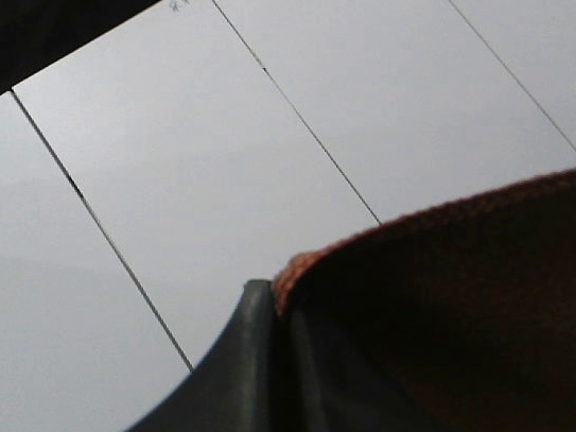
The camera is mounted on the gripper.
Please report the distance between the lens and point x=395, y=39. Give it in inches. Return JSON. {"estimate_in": 27.3}
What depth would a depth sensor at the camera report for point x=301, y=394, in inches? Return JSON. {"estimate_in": 3.1}
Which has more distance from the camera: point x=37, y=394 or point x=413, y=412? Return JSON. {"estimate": "point x=37, y=394"}
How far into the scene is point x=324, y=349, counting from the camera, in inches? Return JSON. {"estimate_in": 3.5}
